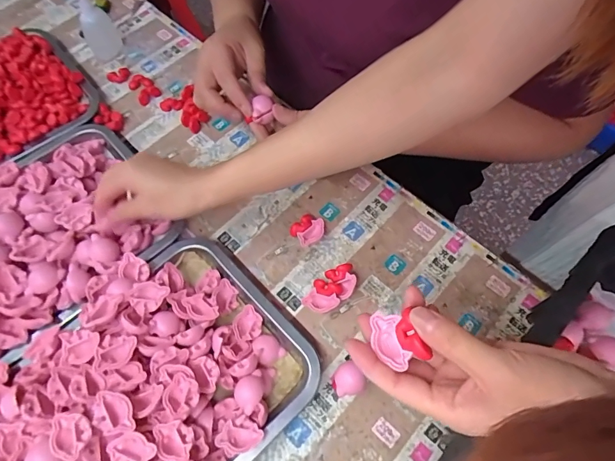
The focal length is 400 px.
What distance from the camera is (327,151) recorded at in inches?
12.38

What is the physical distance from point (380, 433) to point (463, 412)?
7.09 inches

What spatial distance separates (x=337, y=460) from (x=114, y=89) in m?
0.535

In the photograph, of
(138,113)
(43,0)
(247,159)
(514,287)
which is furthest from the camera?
(43,0)

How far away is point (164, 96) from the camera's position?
54.6 cm

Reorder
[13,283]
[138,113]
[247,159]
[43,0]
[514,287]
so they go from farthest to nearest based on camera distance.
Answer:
[43,0] → [138,113] → [514,287] → [13,283] → [247,159]

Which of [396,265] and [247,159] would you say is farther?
[396,265]

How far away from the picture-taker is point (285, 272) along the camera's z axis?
0.434m

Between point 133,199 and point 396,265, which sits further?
point 396,265

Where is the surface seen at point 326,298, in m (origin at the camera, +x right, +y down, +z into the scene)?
(0.019, 0.070, 0.410)

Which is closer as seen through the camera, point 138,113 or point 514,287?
point 514,287

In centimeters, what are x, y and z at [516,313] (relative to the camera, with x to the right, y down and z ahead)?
(21.5, 8.6, 41.2)

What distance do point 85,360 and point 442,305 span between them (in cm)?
34.1

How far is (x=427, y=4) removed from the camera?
51.5 cm

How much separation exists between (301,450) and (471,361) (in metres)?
0.221

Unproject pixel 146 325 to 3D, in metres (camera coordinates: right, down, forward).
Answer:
(-0.146, 0.086, 0.363)

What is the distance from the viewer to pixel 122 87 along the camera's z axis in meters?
0.556

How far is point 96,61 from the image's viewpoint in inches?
22.56

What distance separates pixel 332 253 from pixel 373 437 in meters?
0.184

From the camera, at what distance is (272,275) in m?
0.432

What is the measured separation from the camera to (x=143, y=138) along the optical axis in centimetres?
52.2

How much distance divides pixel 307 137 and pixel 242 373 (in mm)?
217

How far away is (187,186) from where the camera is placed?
1.136 feet
